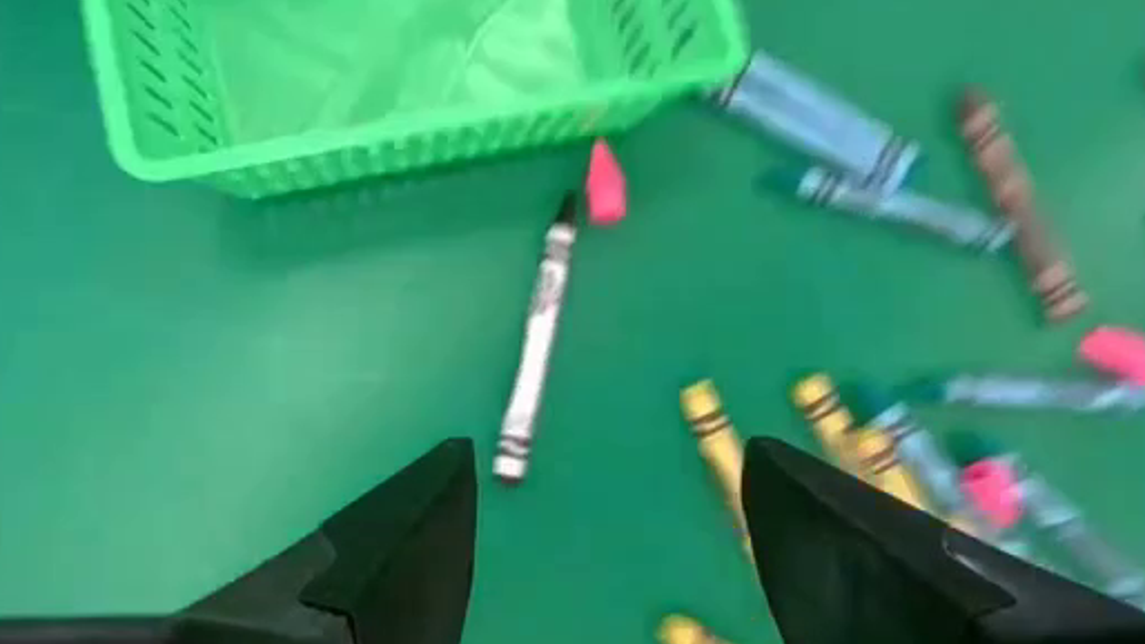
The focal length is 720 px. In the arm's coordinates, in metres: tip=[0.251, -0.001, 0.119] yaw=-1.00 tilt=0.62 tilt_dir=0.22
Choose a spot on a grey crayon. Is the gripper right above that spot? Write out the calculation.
Grey crayon: pixel (533, 346)
Going straight down, the gripper lands at: (492, 495)
Gap right in the image ≈ 0.010 m
Gap up in the image ≈ 0.043 m
Image right, in the arm's axes = (cos(yaw), sin(yaw)) = (cos(-1.00), sin(-1.00)) = (0.540, -0.841)
Image up, in the arm's axes = (-sin(yaw), cos(yaw)) = (0.841, 0.540)
Move = gap right × image right + gap up × image up = 0.010 × (0.540, -0.841) + 0.043 × (0.841, 0.540) = (0.042, 0.015) m
Target = tip + move = (0.251, -0.001) + (0.042, 0.015) = (0.293, 0.014) m
Length of the move = √(0.042² + 0.015²) = 0.045 m
Lined up (within 0.02 m)? 0.045 ≥ 0.02, so no
